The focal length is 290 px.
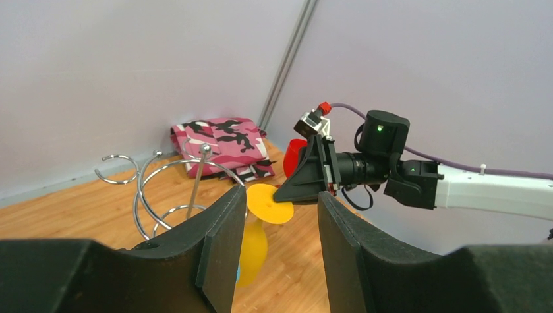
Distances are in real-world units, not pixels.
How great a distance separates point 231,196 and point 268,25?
775 mm

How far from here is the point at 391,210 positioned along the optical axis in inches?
34.64

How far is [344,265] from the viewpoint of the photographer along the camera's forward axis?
0.268 feet

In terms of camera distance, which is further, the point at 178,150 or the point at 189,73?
the point at 178,150

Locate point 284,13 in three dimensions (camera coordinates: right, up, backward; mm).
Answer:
(23, 413, -821)

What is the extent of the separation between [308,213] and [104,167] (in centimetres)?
52.4

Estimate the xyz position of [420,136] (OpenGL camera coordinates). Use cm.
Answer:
(39.9, 5.5, -77.4)

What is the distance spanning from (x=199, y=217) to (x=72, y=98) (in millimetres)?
561

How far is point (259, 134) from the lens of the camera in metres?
0.859

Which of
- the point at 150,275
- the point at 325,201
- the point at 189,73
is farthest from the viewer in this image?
the point at 189,73

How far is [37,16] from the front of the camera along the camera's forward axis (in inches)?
16.53

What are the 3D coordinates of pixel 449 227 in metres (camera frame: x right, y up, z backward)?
(0.493, -0.202, -0.791)

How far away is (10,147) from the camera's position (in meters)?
0.494

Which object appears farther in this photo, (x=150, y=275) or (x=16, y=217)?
(x=16, y=217)

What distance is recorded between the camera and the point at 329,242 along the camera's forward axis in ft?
0.350

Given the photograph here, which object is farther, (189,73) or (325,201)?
(189,73)

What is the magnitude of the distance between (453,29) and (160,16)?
0.659 meters

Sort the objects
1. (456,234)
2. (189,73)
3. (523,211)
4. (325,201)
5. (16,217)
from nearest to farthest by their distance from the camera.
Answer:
(325,201)
(523,211)
(16,217)
(189,73)
(456,234)

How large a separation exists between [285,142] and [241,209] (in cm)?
92.8

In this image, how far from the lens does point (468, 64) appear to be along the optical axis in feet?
2.187

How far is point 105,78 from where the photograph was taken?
1.796 ft

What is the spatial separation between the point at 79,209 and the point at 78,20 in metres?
0.343

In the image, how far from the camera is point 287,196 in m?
0.420
